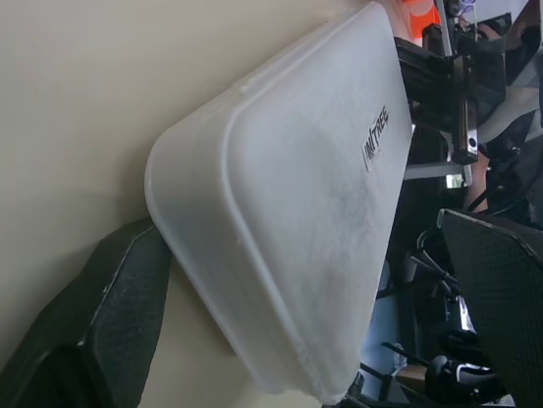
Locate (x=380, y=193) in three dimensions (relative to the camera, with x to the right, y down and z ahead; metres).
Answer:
(0.042, -0.004, 0.150)

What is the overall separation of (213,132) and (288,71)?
36mm

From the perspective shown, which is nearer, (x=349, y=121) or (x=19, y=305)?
(x=19, y=305)

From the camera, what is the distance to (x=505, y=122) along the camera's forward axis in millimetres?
245

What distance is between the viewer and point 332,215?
4.17 inches

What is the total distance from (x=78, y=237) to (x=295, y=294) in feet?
0.155

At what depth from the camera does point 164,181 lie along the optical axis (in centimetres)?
7.6

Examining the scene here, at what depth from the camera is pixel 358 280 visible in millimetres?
117

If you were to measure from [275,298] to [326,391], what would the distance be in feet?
0.104

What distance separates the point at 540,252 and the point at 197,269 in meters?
0.065

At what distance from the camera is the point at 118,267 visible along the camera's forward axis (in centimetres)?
6.5

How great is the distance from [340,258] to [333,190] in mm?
19

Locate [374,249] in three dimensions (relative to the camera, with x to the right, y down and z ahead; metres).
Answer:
(0.036, 0.016, 0.135)

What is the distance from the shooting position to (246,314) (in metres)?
0.084

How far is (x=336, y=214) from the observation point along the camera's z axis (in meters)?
0.108

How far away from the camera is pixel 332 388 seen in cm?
9.4

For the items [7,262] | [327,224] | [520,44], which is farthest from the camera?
[520,44]

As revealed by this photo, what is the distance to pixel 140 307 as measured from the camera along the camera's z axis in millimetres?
71

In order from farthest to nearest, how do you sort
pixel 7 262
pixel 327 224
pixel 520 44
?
pixel 520 44, pixel 327 224, pixel 7 262

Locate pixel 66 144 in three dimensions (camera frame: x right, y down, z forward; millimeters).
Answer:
(-42, -12, 79)

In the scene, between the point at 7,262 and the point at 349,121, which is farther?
the point at 349,121

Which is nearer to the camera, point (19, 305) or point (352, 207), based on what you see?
point (19, 305)
